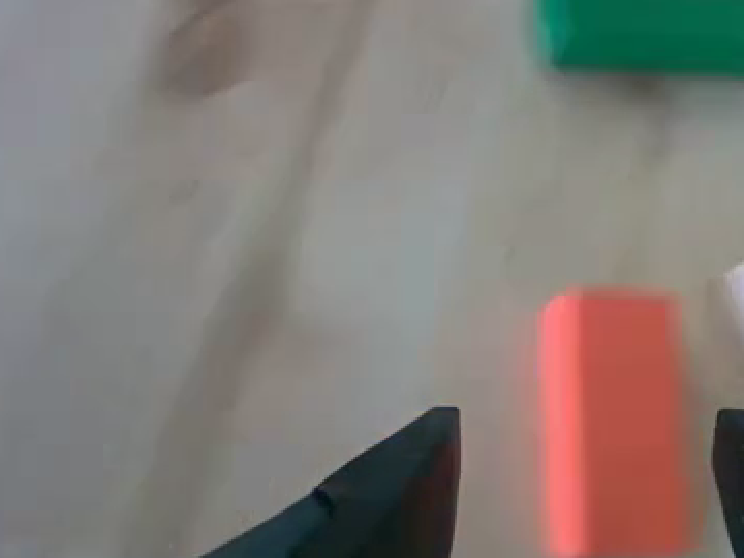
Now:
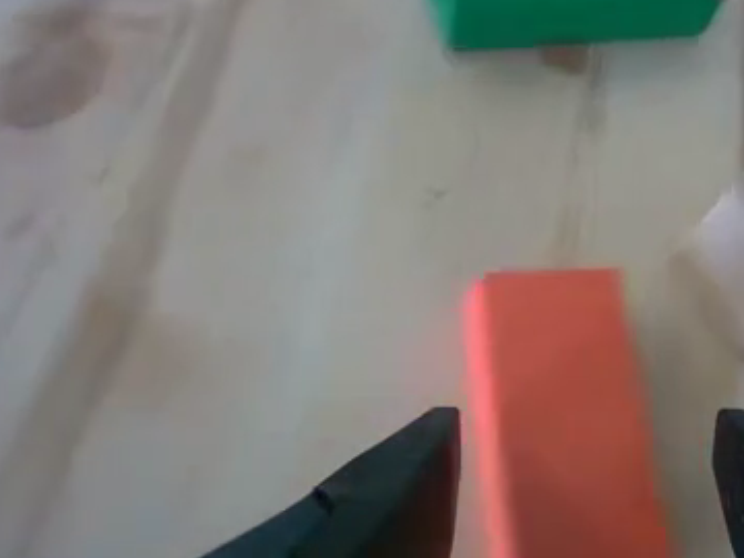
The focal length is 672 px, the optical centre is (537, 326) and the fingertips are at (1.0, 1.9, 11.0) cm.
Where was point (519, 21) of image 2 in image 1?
[612, 51]
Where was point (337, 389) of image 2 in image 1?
[441, 378]
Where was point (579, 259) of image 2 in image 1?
[638, 278]
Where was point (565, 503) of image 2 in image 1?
[623, 481]
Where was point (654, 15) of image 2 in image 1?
[721, 63]
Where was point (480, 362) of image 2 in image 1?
[563, 367]
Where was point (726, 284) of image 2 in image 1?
out of view
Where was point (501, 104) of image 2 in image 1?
[583, 124]
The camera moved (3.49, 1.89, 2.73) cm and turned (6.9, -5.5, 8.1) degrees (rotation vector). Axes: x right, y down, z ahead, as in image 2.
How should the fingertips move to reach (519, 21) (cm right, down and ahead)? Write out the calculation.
Match in image 1: (612, 51)
Lens distortion: small
Corrected for the turn = (612, 51) rotated by (-6.9, 5.5, -8.1) degrees = (641, 127)
Disparity in x = 641 - 519 = 122 px
Pixels from centre = 641 - 537 = 104 px
Depth = (focal length * move right - pixels from centre * move ahead) / disparity = (672 * 3.49 - 104 * 2.73) / 122 = (2345.28 - 283.92) / 122 = 2061.36 / 122 = 16.9 cm
Right of the camera = (x - centre x) * depth / focal length = (519 - 537) * 16.9 / 672 = -0.5 cm
Down from the camera = (y - centre y) * depth / focal length = (21 - 326) * 16.9 / 672 = -7.7 cm
From the fingertips = (right, down, depth) - fingertips = (-0.5, -7.7, 16.9) - (1.0, 1.9, 11.0) = (-1.5, -9.6, 5.9) cm
Would closing now pinch that exact spot? no
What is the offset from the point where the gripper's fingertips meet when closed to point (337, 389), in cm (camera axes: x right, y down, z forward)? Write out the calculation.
Match in image 1: (441, 378)
Lens distortion: small
Corrected for the turn = (441, 378) rotated by (-6.9, 5.5, -8.1) degrees = (519, 468)
Disparity in x = 519 - 337 = 182 px
Pixels from centre = 519 - 537 = -18 px
Depth = (focal length * move right - pixels from centre * move ahead) / disparity = (672 * 3.49 - (-18) * 2.73) / 182 = (2345.28 - (-49.14)) / 182 = 2394.42 / 182 = 13.2 cm
Right of the camera = (x - centre x) * depth / focal length = (337 - 537) * 13.2 / 672 = -3.9 cm
Down from the camera = (y - centre y) * depth / focal length = (389 - 326) * 13.2 / 672 = 1.2 cm
From the fingertips = (right, down, depth) - fingertips = (-3.9, 1.2, 13.2) - (1.0, 1.9, 11.0) = (-4.9, -0.7, 2.2) cm
Would closing now pinch that exact spot? no
